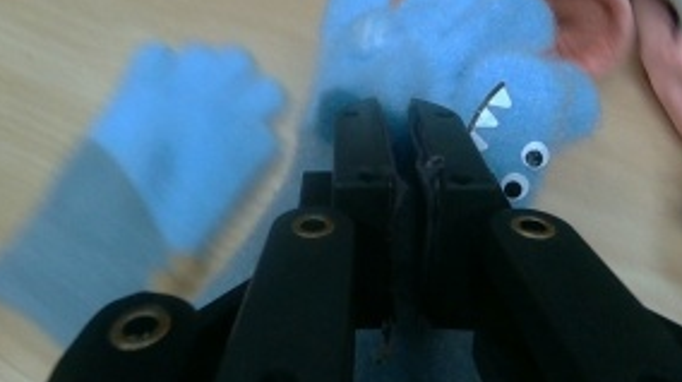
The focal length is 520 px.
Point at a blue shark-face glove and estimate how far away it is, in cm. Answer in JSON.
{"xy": [176, 150], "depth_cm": 20.6}
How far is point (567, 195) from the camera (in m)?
0.209
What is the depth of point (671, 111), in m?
0.220
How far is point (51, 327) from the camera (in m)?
0.166
